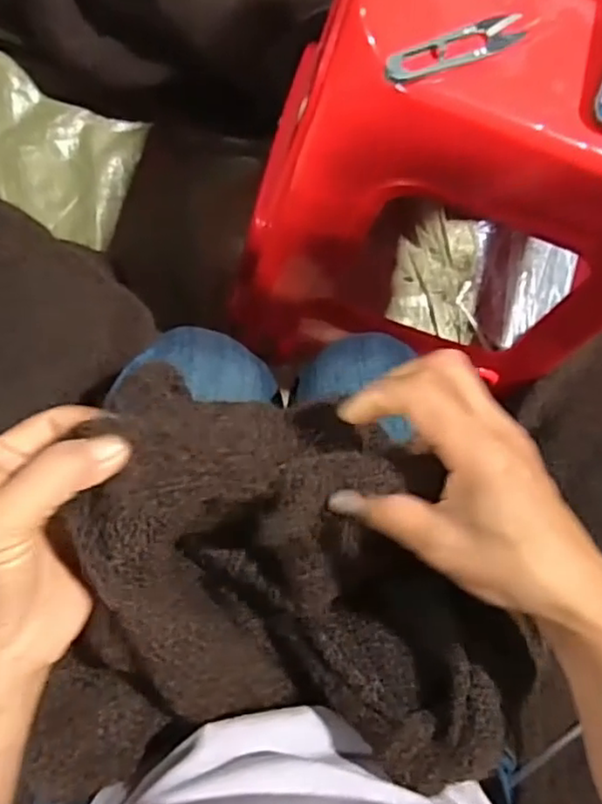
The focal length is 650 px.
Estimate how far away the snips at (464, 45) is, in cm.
40.4
